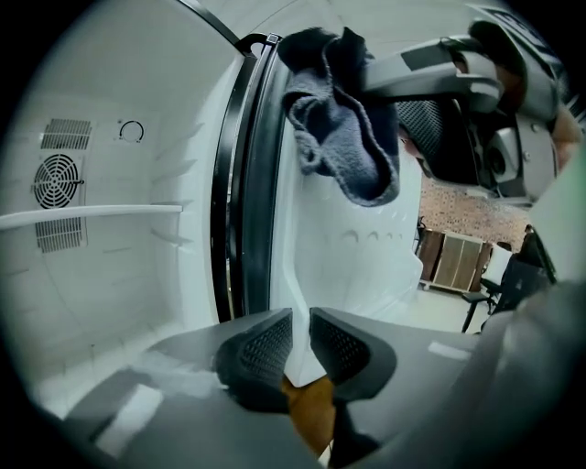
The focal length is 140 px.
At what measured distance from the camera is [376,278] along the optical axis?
0.833 feet

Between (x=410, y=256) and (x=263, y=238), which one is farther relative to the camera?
(x=410, y=256)

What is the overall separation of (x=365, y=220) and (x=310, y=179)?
11.1cm

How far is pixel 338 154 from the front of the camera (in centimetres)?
7.1

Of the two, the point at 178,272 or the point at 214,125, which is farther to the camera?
the point at 178,272

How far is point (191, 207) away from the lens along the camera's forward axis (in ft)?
0.38

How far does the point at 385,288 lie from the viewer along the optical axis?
289 millimetres

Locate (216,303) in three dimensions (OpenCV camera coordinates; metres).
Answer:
(-0.094, 0.075, 0.136)

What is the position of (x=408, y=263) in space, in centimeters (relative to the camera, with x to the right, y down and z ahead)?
(26.9, 6.2, 28.4)

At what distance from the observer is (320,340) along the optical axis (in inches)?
3.75

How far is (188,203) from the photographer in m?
0.12

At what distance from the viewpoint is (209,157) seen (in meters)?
0.11

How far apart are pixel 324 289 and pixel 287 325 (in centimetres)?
8.9

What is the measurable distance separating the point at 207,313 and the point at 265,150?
0.18 m

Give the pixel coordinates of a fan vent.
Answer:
(57, 179)

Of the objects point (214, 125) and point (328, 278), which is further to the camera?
point (328, 278)

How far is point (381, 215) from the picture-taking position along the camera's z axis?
21.5 centimetres

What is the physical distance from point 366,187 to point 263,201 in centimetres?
7.5
